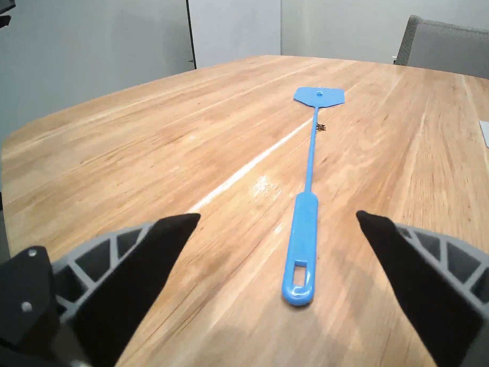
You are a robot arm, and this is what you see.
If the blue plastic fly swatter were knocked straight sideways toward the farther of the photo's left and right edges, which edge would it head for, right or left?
Left.
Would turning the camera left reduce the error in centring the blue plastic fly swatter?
No.
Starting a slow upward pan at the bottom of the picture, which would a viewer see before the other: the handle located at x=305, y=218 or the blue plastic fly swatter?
The handle.
